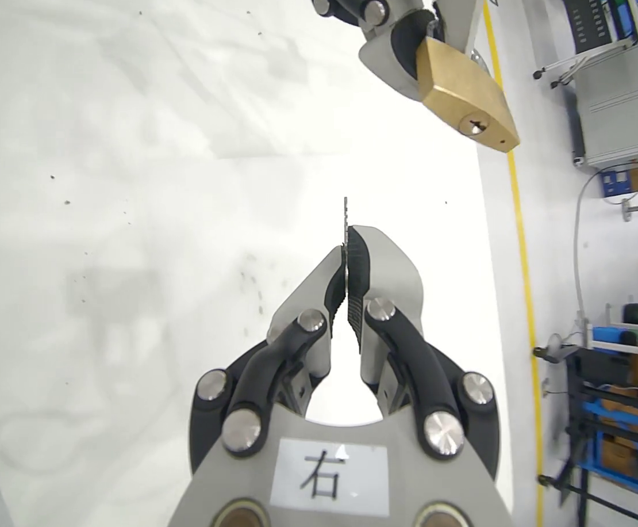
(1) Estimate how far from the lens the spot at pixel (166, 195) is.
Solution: Approx. 23.7 cm
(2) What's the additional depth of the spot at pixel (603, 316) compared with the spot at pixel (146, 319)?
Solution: Approx. 221.9 cm
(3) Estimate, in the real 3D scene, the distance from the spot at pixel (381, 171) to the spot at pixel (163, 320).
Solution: Approx. 28.5 cm
